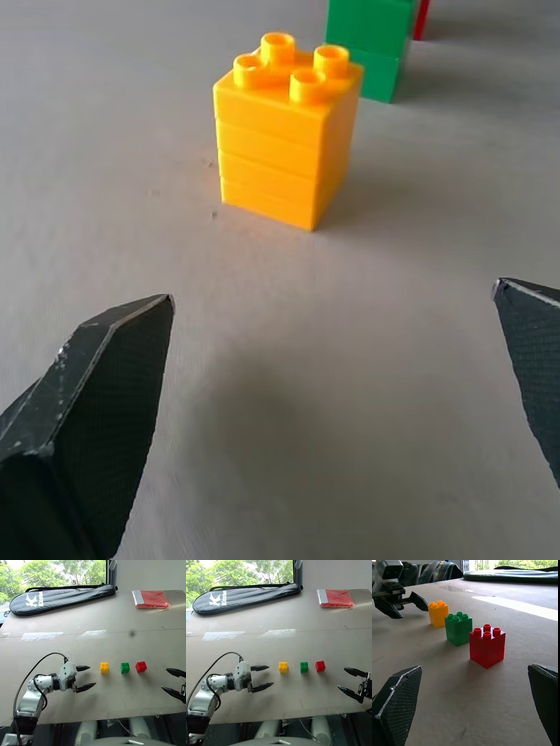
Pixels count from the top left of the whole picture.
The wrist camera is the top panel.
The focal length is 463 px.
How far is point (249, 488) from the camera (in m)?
0.090
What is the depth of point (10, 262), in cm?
12.9
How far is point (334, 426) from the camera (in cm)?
9.9
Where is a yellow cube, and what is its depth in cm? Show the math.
Position in the image: (286, 140)
Edge pixels: (259, 213), (299, 50)
Size in the image = sqrt((299 - 259)**2 + (213 - 50)**2) = 168 px
Actual size ~ 4.9 cm
Depth = focal length * actual size / size in the image = 463 * 4.9 / 168 = 13.5 cm
